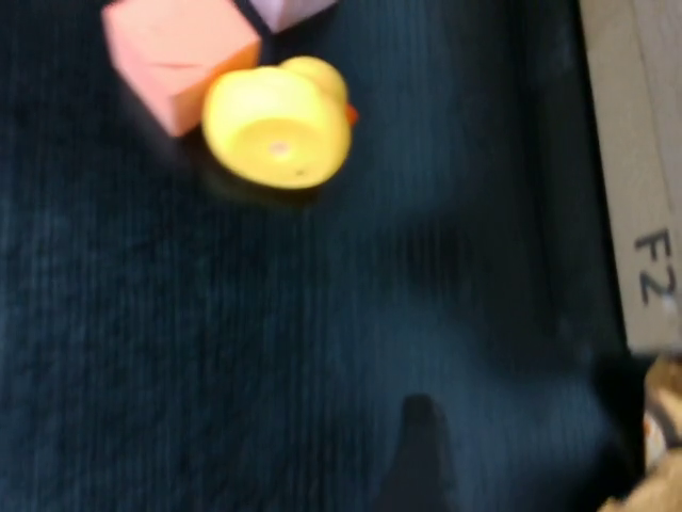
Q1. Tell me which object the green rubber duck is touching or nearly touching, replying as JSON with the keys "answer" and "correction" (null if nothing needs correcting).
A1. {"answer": "a salmon-pink block", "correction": "The duck is yellow, not green."}

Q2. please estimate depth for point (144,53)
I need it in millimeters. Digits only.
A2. 212

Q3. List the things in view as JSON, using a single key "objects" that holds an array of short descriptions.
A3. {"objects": ["yellow toy duck", "salmon-pink block", "pale pinkish object partly cut off at the top edge", "tan board-like object with black handwriting at the right", "tan and brown object partly cut off at the lower right", "dark ribbed surface"]}

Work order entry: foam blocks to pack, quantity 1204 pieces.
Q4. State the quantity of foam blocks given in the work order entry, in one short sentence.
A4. The work order lists 1204 pieces.

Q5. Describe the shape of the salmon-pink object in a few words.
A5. Cube-like, with flat faces

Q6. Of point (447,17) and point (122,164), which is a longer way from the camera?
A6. point (447,17)

